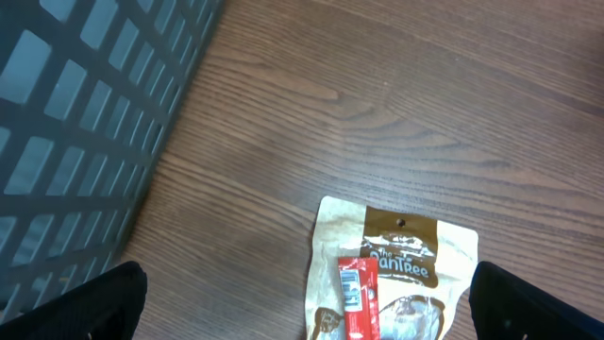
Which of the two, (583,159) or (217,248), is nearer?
(217,248)

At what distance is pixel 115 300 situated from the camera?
79 millimetres

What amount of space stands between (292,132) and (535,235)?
26.2 centimetres

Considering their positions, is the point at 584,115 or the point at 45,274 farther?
the point at 584,115

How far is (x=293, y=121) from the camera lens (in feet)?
1.002

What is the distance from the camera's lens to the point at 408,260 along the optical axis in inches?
10.69

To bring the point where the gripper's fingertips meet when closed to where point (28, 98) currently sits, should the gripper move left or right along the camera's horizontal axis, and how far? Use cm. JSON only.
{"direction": "left", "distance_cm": 11.1}

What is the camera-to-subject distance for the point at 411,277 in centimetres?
26.5

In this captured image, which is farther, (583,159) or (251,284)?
(583,159)

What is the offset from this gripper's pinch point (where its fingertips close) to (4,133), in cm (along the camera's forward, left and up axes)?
(2.3, 11.5, 4.8)

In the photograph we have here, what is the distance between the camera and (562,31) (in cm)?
32.8

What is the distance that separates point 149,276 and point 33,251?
13.8 cm

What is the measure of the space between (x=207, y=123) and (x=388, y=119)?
181 millimetres

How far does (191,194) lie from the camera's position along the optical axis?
0.963ft

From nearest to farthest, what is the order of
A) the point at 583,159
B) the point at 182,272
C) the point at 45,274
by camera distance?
the point at 45,274
the point at 182,272
the point at 583,159

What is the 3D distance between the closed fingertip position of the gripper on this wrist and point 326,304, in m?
0.200

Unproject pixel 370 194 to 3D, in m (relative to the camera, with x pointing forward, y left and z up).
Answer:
(0.299, -0.065, -0.022)

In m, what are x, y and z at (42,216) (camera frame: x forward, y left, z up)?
(0.155, 0.133, -0.023)

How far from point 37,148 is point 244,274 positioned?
7.70 inches

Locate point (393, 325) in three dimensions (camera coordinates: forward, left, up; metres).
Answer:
(0.264, -0.078, -0.134)

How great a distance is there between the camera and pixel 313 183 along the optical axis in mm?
299

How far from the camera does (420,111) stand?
311 mm

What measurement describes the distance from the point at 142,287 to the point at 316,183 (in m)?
0.217

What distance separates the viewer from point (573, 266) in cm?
29.8

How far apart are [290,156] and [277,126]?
0.033m

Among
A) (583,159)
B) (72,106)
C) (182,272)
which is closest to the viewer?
(72,106)

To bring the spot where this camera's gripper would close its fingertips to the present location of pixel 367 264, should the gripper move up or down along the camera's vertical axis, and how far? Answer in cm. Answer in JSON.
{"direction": "down", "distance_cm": 4.7}
